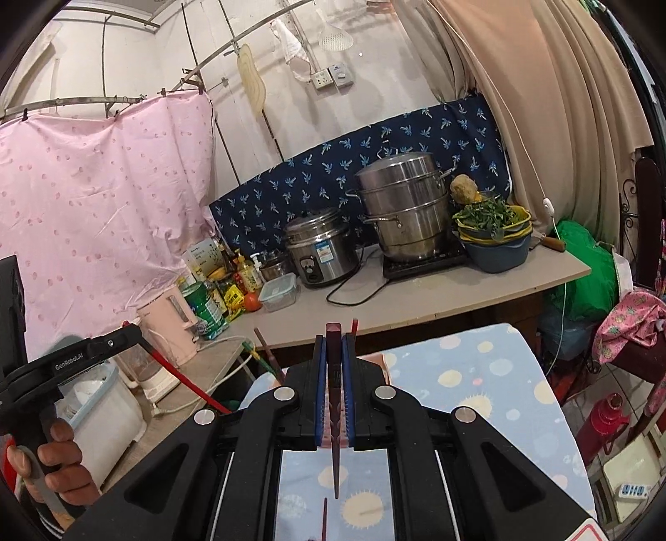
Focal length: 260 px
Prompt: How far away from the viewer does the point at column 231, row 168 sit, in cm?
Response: 123.4

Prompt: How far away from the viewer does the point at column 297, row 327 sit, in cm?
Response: 77.6

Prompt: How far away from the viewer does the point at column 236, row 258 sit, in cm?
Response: 118.0

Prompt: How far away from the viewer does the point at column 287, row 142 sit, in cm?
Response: 113.1

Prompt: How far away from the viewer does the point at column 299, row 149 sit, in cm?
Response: 113.9

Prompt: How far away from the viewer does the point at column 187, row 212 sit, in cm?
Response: 107.5

